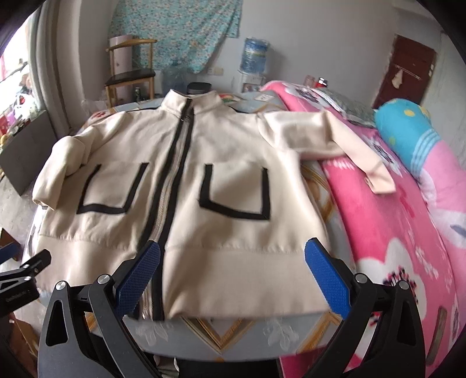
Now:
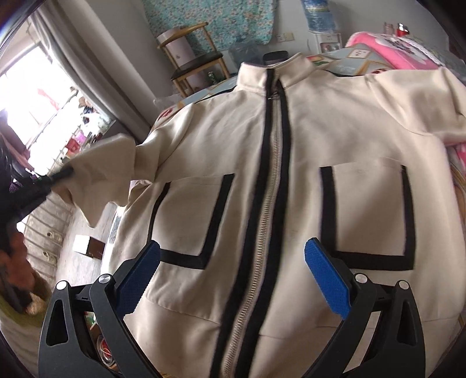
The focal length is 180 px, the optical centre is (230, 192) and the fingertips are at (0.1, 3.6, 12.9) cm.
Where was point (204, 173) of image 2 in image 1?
[127, 160]
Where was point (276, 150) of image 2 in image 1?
[178, 152]
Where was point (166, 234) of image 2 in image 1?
[97, 194]
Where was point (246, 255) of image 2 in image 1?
[153, 208]
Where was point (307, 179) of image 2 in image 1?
[196, 169]
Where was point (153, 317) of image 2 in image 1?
[86, 250]
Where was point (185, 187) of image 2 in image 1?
[113, 167]
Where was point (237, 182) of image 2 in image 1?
[150, 167]
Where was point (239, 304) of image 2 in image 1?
[149, 236]
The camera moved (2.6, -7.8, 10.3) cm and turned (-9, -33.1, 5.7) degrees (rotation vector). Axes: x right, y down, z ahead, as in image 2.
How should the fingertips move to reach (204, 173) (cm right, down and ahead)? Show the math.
Same point in image 1: (127, 160)
Lens distortion: large, but it mostly cancels out here
Corrected for the turn = (127, 160) rotated by (9, 33.1, -5.7) degrees = (235, 140)
Parallax in y = 140 - 173 = -33 px
Pixels from centre = 140 - 192 = -52 px
Depth = (focal length × move down - pixels from centre × move ahead) / parallax = (180 × (-7.8) - (-52) × 10.3) / (-33) = (-1404 - (-535.6)) / (-33) = -868.4 / (-33) = 26.3 cm
Right of the camera = (x - centre x) × depth / focal length = (204 - 230) × 26.3 / 180 = -3.8 cm
Down from the camera = (y - centre y) × depth / focal length = (173 - 192) × 26.3 / 180 = -2.8 cm
From the fingertips = (right, down, depth) - fingertips = (-3.8, -2.8, 26.3) - (0.1, 3.6, 12.9) = (-3.9, -6.4, 13.4) cm
Between the fingers? no
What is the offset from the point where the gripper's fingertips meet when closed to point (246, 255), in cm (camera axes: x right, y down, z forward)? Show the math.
Same point in image 1: (153, 208)
Lens distortion: small
Corrected for the turn = (153, 208) rotated by (9, 33.1, -5.7) degrees = (262, 181)
Parallax in y = 181 - 255 = -74 px
Pixels from centre = 181 - 192 = -11 px
Depth = (focal length × move down - pixels from centre × move ahead) / parallax = (180 × (-7.8) - (-11) × 10.3) / (-74) = (-1404 - (-113.3)) / (-74) = -1290.7 / (-74) = 17.4 cm
Right of the camera ≈ 1.6 cm
Down from the camera ≈ 6.4 cm
From the fingertips = (right, down, depth) - fingertips = (1.6, 6.4, 17.4) - (0.1, 3.6, 12.9) = (1.5, 2.8, 4.5) cm
Between the fingers? no
